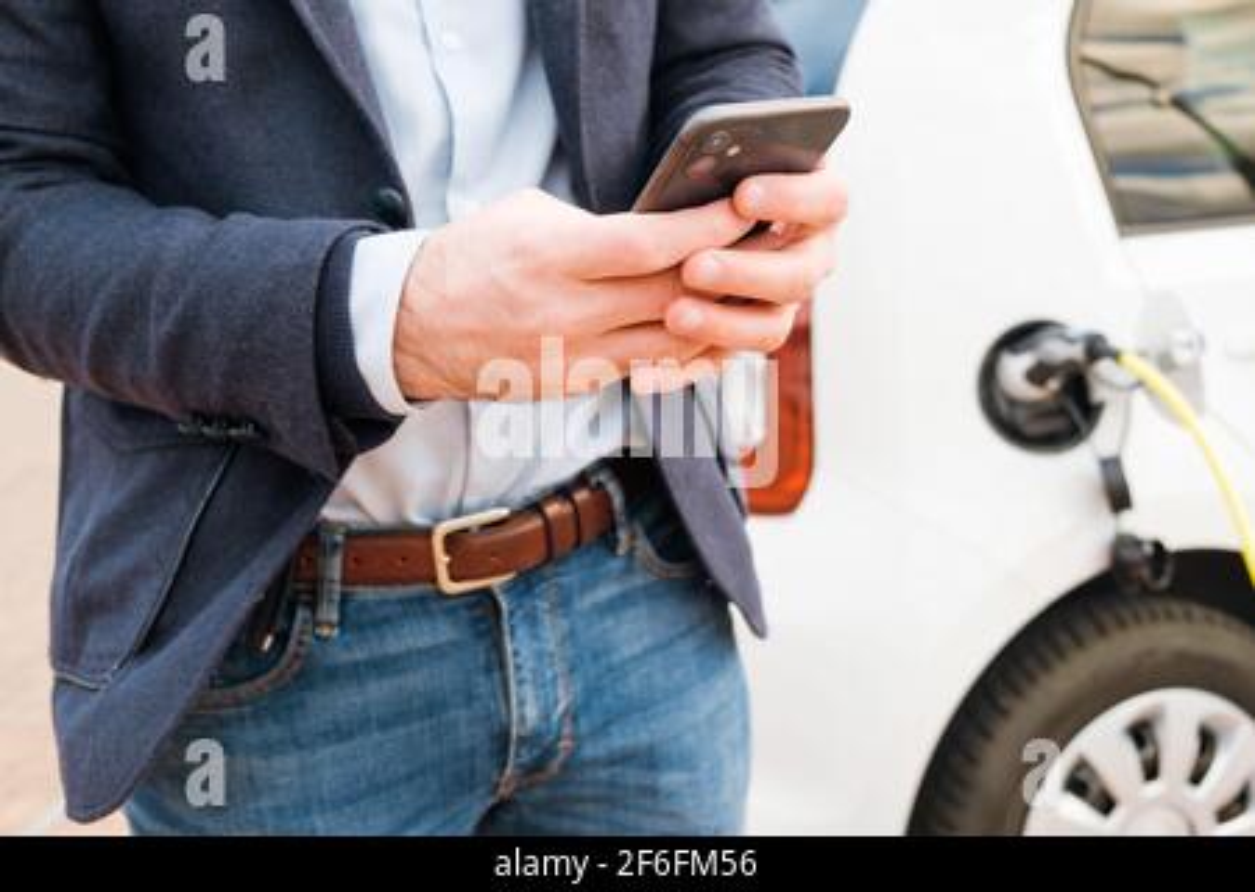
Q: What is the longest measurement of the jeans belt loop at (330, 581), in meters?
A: I'd guess 0.06 m.
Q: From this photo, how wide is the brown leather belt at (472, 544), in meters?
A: 0.04 m
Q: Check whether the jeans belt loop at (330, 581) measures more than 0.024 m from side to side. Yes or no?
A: no
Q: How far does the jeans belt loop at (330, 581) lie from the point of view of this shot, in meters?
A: 1.20 m.
